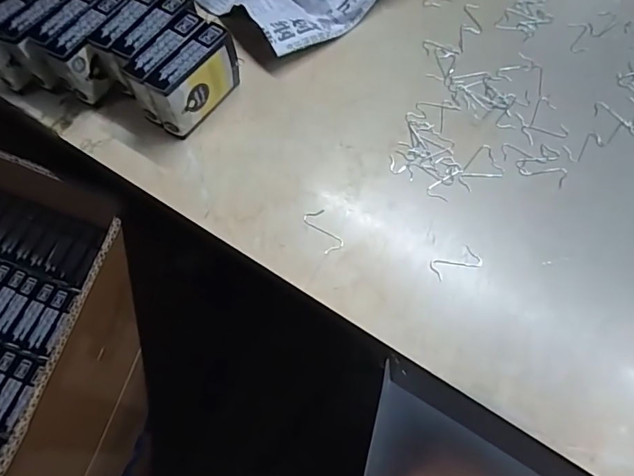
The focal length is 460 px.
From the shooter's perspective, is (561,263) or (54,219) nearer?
(561,263)

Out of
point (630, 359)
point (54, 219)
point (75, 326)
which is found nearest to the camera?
point (630, 359)

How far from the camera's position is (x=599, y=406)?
0.924 feet

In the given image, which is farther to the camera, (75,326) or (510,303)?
(75,326)

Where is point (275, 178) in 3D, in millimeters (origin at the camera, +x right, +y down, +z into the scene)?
(-32, -46, 354)

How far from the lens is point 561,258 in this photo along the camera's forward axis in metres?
0.322

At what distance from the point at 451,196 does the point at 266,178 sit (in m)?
0.141

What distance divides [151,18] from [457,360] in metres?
0.327

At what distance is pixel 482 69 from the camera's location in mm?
394

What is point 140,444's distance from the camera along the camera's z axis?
0.578 meters

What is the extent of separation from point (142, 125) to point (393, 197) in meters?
0.210

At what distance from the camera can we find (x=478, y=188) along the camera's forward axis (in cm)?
34.7

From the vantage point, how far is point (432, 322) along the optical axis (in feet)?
1.010

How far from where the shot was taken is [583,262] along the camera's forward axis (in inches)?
12.62

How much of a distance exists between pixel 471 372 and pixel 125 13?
35.6 centimetres

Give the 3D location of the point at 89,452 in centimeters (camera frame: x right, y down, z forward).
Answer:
(-21.4, 20.2, 44.1)

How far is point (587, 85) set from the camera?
15.17 inches

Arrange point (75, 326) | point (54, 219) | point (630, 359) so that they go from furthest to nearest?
point (54, 219) > point (75, 326) > point (630, 359)

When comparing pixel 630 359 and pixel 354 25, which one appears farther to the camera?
pixel 354 25

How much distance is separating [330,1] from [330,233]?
22.5 cm

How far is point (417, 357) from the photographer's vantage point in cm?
29.8

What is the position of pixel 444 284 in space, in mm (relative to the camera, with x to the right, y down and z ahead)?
(88, 32, 318)

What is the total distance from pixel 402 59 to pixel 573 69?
0.147 m
